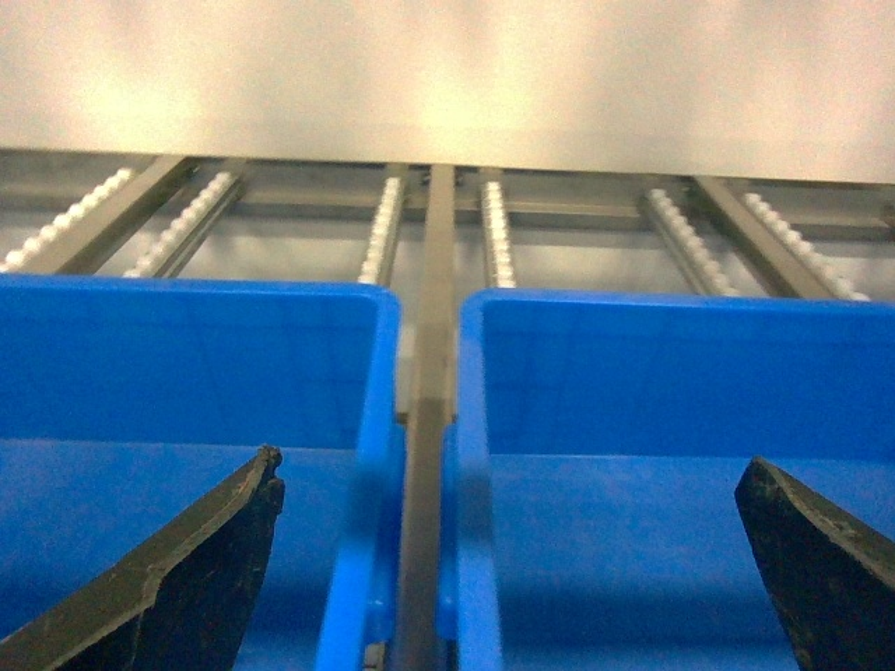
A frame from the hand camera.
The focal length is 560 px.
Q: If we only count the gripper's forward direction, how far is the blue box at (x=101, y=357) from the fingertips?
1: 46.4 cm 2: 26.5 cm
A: 2: 26.5 cm
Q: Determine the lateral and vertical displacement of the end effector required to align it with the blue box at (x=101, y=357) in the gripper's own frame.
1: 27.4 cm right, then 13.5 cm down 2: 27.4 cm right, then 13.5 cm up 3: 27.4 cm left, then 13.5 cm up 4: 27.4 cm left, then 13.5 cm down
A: 4: 27.4 cm left, then 13.5 cm down
